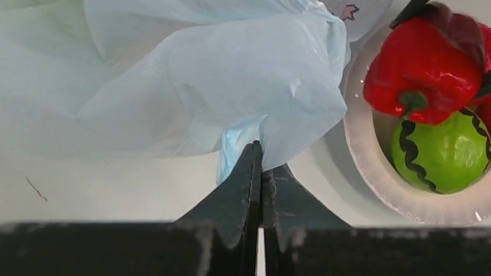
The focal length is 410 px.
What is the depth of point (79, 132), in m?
0.327
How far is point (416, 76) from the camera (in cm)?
27.0
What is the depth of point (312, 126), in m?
0.128
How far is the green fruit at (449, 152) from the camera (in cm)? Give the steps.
Actual size ~ 7.7 cm
Edges: (394, 163), (490, 145)
Apparent size = sqrt((490 - 394)**2 + (163 - 145)**2) = 98 px
Depth = focal length * actual size / apparent size = 410 * 7.7 / 98 = 32.2 cm
